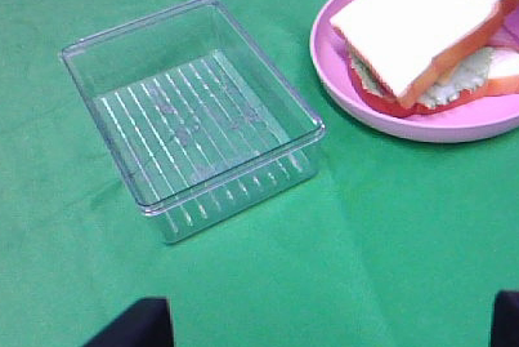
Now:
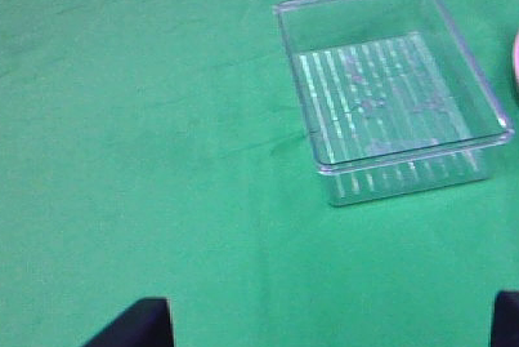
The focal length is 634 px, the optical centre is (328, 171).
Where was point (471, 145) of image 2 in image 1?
[292, 147]
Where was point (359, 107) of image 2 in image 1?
[175, 137]
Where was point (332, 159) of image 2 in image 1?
[157, 196]
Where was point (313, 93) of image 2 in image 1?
[123, 134]
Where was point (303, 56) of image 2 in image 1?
[103, 98]
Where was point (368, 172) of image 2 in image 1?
[198, 200]
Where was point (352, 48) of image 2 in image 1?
[154, 79]
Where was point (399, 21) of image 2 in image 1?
[197, 42]
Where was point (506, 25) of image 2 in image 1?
[300, 25]
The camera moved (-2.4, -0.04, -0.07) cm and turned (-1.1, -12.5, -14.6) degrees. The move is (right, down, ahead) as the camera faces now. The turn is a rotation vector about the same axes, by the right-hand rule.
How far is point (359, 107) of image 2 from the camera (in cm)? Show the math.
Match in image 1: (175, 137)
Lens distortion: small
Without the rotation = (175, 137) rotated by (1.1, 12.5, 14.6) degrees = (329, 107)
Disparity in x = 329 - 359 = -30 px
Pixels from centre = 329 - 328 = 1 px
Depth = (focal length * move right - pixels from centre * move ahead) / disparity = (634 * (-2.4) - 1 * (-0.07)) / (-30) = (-1521.6 - (-0.07)) / (-30) = -1521.53 / (-30) = 50.7 cm
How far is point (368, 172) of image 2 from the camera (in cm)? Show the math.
Match in image 1: (198, 200)
Lens distortion: small
Without the rotation = (198, 200) rotated by (1.1, 12.5, 14.6) degrees = (335, 172)
Disparity in x = 335 - 368 = -33 px
Pixels from centre = 335 - 328 = 7 px
Depth = (focal length * move right - pixels from centre * move ahead) / disparity = (634 * (-2.4) - 7 * (-0.07)) / (-33) = (-1521.6 - (-0.49)) / (-33) = -1521.11 / (-33) = 46.1 cm
